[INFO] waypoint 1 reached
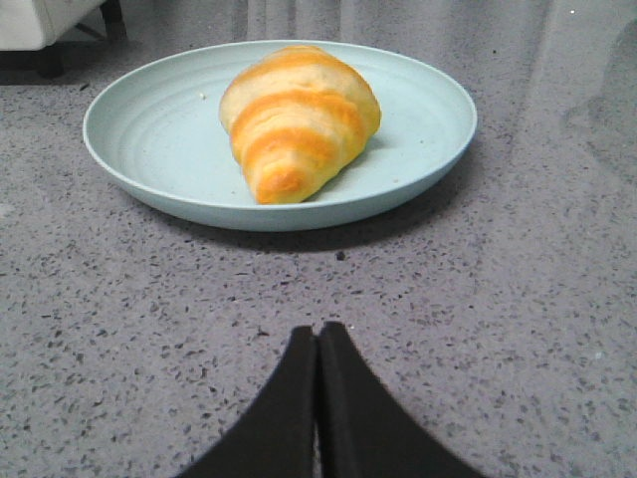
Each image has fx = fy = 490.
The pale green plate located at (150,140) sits 27.8 centimetres from the camera.
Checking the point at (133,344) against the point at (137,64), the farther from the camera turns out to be the point at (137,64).
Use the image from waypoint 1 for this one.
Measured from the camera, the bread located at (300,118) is 22.7 centimetres away.
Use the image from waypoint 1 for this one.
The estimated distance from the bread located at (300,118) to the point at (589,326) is 14.6 centimetres.
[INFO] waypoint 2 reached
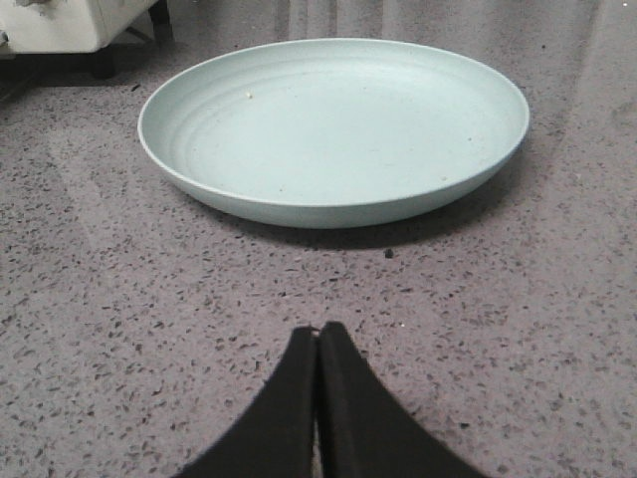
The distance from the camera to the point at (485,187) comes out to 24.1 centimetres.
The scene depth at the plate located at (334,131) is 28.7 centimetres.
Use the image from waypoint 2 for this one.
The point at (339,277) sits 19.5 centimetres from the camera.
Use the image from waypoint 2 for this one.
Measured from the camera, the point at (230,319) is 17.9 centimetres away.
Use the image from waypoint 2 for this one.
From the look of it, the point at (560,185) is 24.1 centimetres from the camera.
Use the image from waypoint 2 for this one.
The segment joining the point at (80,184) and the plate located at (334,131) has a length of 14.1 centimetres.
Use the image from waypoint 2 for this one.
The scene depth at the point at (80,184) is 25.6 centimetres.
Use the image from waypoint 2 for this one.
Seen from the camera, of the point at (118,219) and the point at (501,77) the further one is the point at (501,77).
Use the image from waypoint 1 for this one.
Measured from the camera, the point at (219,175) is 25.3 centimetres away.
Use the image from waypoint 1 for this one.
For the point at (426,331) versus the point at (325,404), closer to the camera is the point at (325,404).
